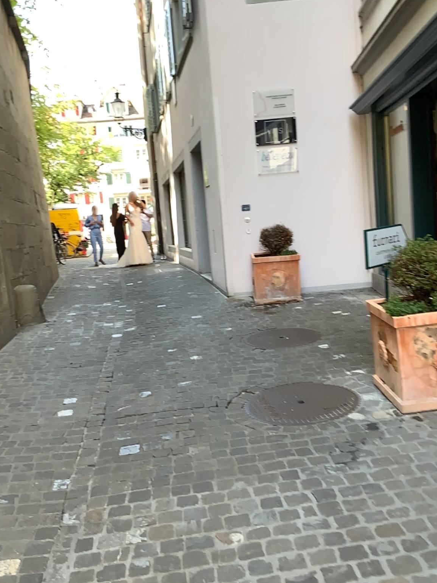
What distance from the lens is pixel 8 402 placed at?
4181 mm

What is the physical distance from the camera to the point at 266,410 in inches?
145

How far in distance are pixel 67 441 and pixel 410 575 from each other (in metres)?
2.08

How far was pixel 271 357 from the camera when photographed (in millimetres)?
4825

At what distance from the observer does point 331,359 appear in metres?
4.57

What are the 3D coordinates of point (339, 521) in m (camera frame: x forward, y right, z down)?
(2.44, 0.49, 0.92)

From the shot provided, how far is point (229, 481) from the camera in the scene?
2.86 meters

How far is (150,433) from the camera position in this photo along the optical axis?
353cm

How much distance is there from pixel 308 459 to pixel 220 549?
0.81 meters

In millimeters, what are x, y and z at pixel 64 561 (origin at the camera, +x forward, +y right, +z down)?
(2382, -602, 1056)

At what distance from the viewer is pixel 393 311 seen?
343cm

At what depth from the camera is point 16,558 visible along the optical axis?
2.42m

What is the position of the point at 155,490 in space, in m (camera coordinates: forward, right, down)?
(2.85, -0.30, 0.93)

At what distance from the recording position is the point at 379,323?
3541 mm
